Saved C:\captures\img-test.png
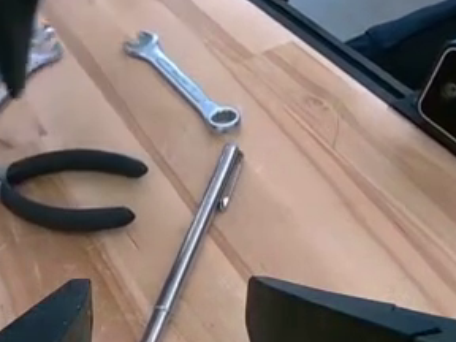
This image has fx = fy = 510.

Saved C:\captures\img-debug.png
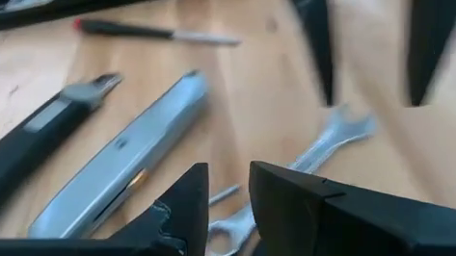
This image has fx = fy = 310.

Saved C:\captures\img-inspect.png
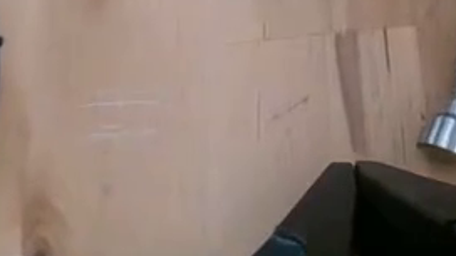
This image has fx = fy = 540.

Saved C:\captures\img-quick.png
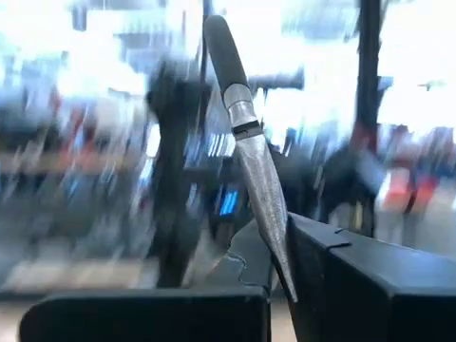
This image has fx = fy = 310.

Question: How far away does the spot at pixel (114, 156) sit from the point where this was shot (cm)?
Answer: 219.4 cm

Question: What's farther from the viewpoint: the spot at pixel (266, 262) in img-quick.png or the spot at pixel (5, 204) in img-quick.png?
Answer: The spot at pixel (5, 204) in img-quick.png

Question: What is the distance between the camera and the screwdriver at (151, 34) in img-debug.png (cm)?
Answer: 28.2 cm

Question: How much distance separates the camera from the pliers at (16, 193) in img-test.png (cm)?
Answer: 26.1 cm

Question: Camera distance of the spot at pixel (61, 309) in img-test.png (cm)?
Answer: 8.2 cm

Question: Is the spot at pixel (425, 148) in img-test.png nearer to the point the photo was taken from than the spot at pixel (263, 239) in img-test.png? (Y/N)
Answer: N

